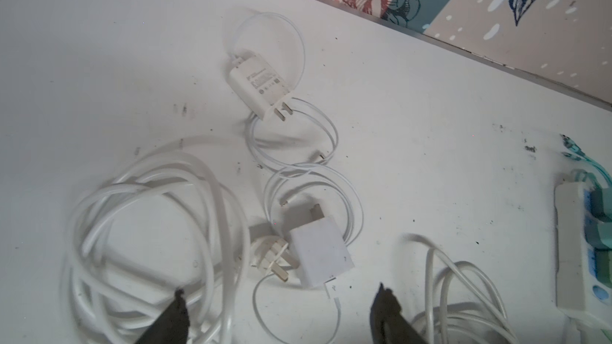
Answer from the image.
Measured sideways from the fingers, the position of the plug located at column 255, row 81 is 20 mm left.
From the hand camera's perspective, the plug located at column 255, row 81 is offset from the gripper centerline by 43 mm up.
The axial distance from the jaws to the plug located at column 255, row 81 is 214 mm.
